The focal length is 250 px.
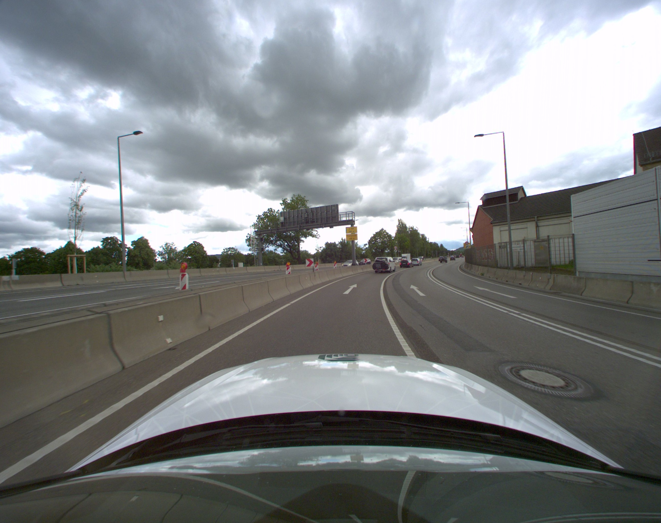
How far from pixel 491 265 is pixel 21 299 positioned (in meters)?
29.8

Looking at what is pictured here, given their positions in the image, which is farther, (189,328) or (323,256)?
(323,256)

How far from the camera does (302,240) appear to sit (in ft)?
182

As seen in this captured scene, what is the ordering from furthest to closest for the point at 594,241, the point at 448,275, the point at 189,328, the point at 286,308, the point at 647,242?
the point at 448,275
the point at 594,241
the point at 647,242
the point at 286,308
the point at 189,328

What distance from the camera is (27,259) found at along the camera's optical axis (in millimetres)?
77096

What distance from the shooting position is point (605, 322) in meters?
6.27

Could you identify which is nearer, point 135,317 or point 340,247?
point 135,317

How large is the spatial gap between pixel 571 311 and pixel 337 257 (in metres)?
56.6

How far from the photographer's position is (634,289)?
8964 mm

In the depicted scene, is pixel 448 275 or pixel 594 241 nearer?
pixel 594 241

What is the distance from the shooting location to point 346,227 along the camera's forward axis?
98.8ft

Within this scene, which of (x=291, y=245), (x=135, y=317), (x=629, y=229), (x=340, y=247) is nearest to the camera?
(x=135, y=317)

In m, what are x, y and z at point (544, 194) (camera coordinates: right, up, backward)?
(24.84, 7.64, -29.35)

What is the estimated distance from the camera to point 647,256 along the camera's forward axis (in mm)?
9628

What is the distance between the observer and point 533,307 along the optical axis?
326 inches

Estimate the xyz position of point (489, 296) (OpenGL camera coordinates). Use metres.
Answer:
(6.65, -1.56, -10.65)

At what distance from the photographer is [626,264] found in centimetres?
1047

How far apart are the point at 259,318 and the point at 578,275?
14.3 metres

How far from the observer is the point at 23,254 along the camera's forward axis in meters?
76.7

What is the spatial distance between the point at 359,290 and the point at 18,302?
45.7 feet

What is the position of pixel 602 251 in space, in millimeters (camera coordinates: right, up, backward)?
(12521, 389, -11598)

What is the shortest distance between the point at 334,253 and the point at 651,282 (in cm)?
5566

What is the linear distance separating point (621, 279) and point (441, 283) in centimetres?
829
